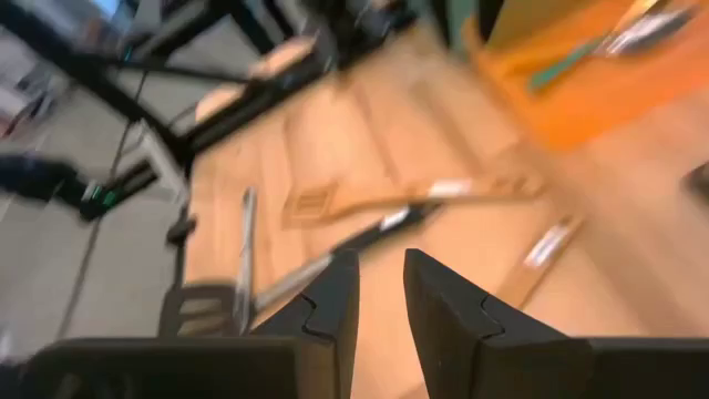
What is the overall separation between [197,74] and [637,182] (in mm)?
576

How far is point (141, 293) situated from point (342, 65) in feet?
6.038

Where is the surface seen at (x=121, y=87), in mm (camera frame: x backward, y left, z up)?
(-552, 356, 177)

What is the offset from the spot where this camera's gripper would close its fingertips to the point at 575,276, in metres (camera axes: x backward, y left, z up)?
(-0.180, -0.171, -0.042)

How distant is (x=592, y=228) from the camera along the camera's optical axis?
0.301m

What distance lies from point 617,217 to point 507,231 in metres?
0.086

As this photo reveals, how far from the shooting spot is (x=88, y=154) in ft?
10.877

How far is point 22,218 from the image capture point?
323.6 cm

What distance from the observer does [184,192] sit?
0.609 m

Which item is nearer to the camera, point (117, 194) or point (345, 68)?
point (345, 68)

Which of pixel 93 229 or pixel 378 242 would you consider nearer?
pixel 378 242

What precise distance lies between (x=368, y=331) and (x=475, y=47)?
1.068ft

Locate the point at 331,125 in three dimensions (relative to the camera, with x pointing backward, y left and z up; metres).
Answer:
(-0.534, 0.029, 0.112)

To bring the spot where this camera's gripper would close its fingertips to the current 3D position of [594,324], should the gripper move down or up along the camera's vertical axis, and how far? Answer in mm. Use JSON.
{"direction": "down", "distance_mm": 74}

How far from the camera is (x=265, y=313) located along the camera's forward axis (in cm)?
41.0

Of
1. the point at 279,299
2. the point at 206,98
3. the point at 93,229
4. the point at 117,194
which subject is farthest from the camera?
the point at 93,229

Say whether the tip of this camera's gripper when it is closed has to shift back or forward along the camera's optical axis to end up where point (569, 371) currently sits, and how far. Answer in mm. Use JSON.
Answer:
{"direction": "back", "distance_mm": 68}

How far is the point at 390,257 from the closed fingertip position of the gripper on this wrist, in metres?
0.271

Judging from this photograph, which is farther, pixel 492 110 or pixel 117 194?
pixel 117 194

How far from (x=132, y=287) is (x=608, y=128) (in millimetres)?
2229

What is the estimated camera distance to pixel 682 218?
0.276m

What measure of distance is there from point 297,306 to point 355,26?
0.593m

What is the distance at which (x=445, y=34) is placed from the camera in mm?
254

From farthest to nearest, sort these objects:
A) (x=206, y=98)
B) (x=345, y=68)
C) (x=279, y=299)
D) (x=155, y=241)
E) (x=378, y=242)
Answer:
(x=155, y=241) → (x=206, y=98) → (x=345, y=68) → (x=279, y=299) → (x=378, y=242)

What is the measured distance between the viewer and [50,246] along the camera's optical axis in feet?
8.791

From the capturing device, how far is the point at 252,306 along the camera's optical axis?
1.359ft

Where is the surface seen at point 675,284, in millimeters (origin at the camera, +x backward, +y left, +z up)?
(-258, -235, -60)
